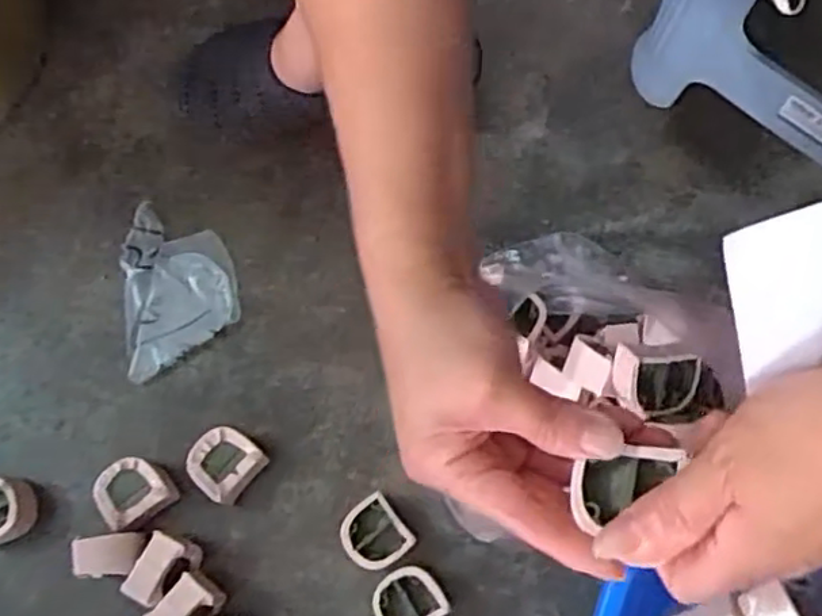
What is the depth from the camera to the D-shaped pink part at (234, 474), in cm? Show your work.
Edges: (247, 435), (200, 490)
True size across the view ≈ 5.2 cm
Apparent size = sqrt((247 - 200)^2 + (490 - 435)^2) = 72 px
Focal length ≈ 800 px
Depth = focal length * true size / apparent size = 800 * 5.2 / 72 = 57.8 cm
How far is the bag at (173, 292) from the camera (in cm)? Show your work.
Edges: (144, 200), (155, 376)
True size across the view ≈ 13.9 cm
Apparent size = sqrt((155 - 144)^2 + (376 - 200)^2) = 176 px
Depth = focal length * true size / apparent size = 800 * 13.9 / 176 = 63.2 cm
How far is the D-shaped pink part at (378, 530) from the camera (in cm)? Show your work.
Edges: (351, 508), (393, 563)
True size across the view ≈ 4.9 cm
Apparent size = sqrt((393 - 351)^2 + (563 - 508)^2) = 69 px
Depth = focal length * true size / apparent size = 800 * 4.9 / 69 = 56.8 cm
